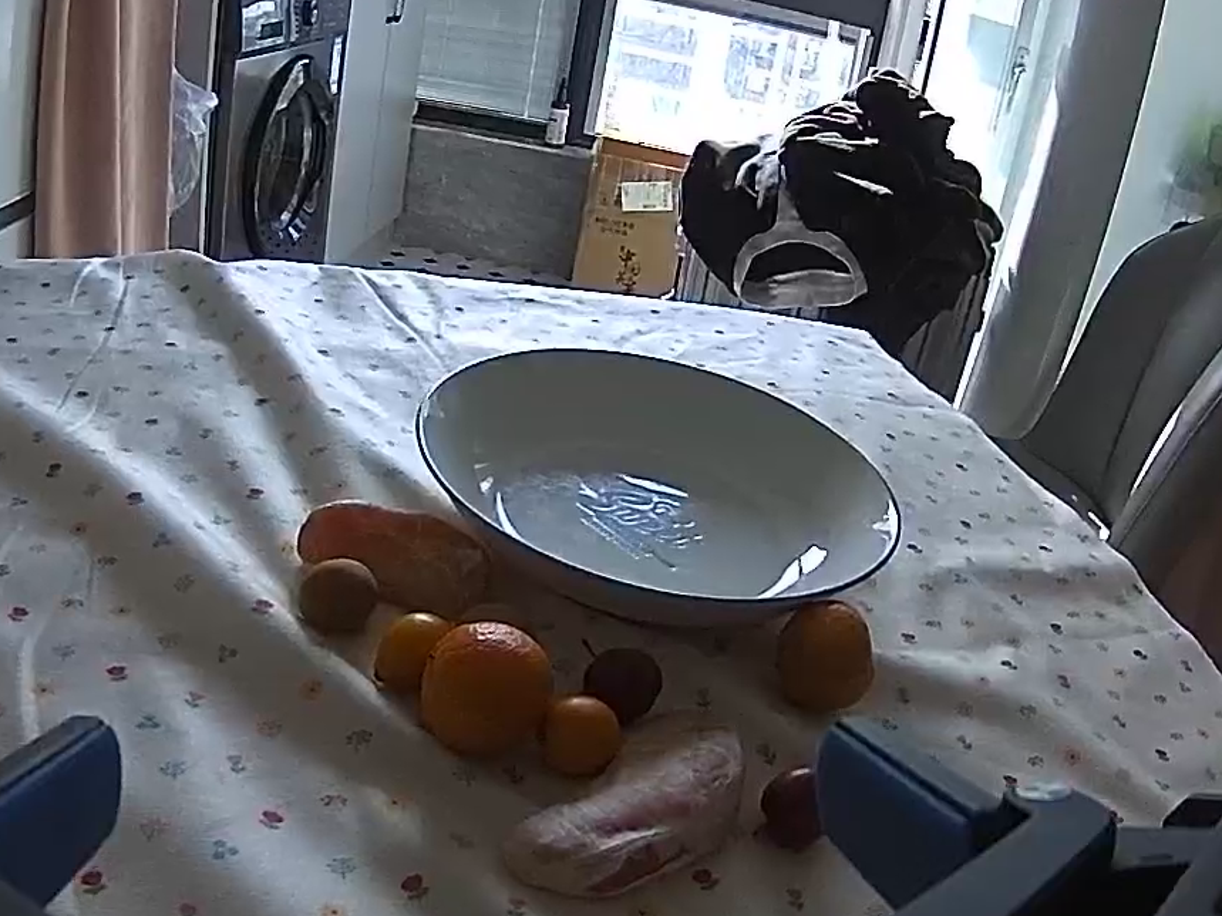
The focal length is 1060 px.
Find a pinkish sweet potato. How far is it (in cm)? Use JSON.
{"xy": [426, 561], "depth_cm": 38.5}
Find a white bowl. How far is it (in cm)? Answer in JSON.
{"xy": [655, 491], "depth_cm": 47.6}
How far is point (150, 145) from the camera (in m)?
1.387
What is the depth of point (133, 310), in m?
0.586
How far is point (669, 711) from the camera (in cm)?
34.3
